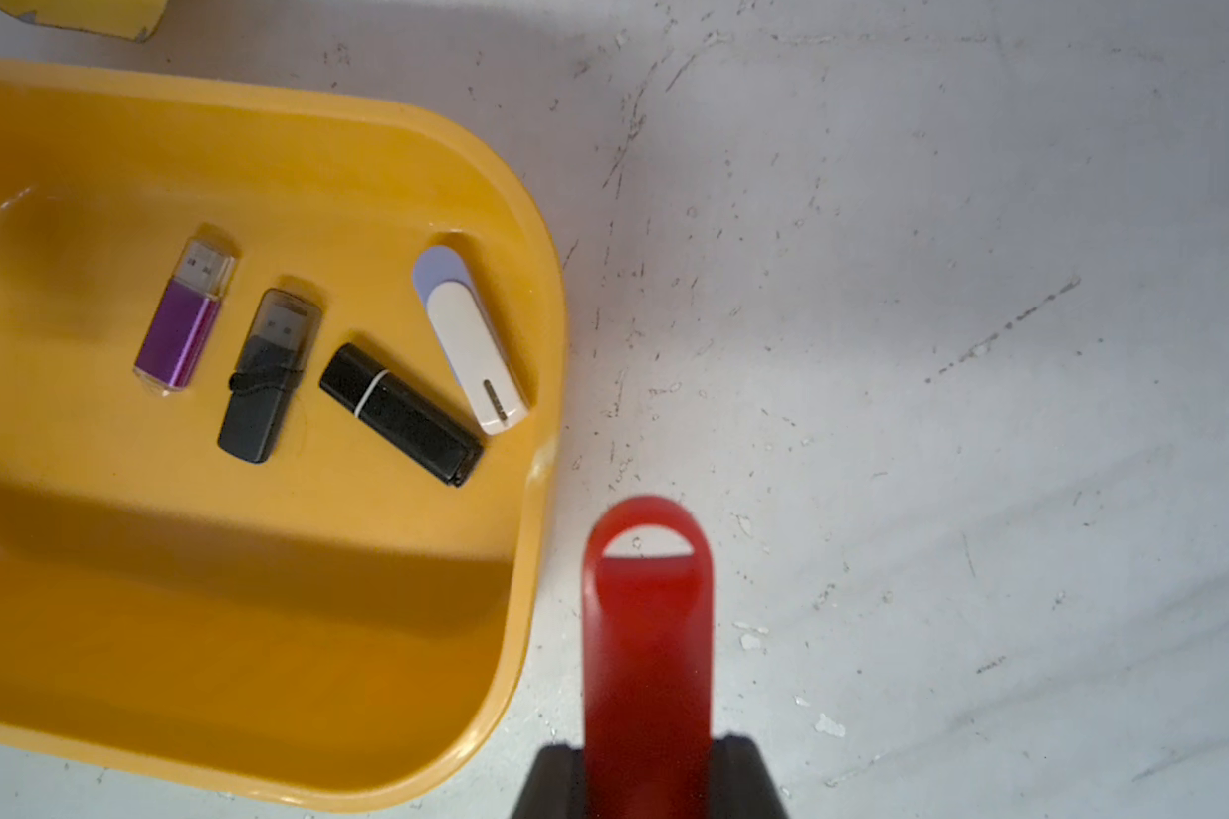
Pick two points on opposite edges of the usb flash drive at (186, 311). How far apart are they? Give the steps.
Physical size ≈ 4.9 cm
Edge pixels: (154, 388), (214, 246)
Size in the image = √((214 − 154)² + (388 − 246)²) = 154 px
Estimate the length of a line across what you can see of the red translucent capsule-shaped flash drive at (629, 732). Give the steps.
Physical size ≈ 1.5 cm
Edge pixels: (585, 732), (710, 732)
Size in the image = 710 − 585 = 125 px
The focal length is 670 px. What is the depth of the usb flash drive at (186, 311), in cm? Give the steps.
Distance = focal length × physical size / size in the image = 670 × 4.9 / 154 = 21.3 cm
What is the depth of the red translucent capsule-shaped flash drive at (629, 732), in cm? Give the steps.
Distance = focal length × physical size / size in the image = 670 × 1.5 / 125 = 8.0 cm
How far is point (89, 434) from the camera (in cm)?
24.2
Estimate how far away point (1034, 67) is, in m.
0.21
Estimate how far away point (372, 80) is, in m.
0.23
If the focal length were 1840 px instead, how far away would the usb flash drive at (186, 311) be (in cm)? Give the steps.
Distance = focal length × physical size / size in the image = 1840 × 4.9 / 154 = 58.5 cm
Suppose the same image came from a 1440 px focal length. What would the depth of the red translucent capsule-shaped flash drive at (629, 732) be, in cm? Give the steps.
Distance = focal length × physical size / size in the image = 1440 × 1.5 / 125 = 17.3 cm
